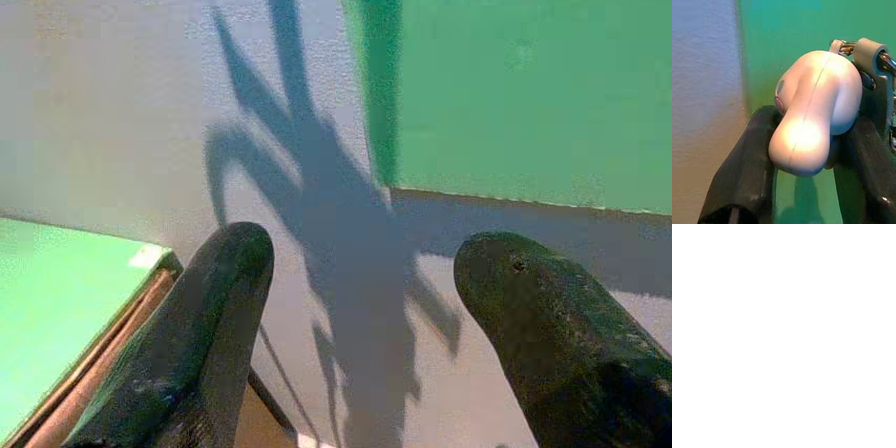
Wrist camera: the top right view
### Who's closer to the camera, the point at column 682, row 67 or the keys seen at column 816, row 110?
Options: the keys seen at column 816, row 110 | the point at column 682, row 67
the keys seen at column 816, row 110

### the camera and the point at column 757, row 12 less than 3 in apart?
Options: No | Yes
No

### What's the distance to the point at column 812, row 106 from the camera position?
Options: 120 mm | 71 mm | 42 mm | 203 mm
71 mm

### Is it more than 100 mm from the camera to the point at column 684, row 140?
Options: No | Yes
Yes

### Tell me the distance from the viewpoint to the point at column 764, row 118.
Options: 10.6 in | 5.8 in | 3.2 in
3.2 in

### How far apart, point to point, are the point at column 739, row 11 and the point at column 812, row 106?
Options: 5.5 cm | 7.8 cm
7.8 cm

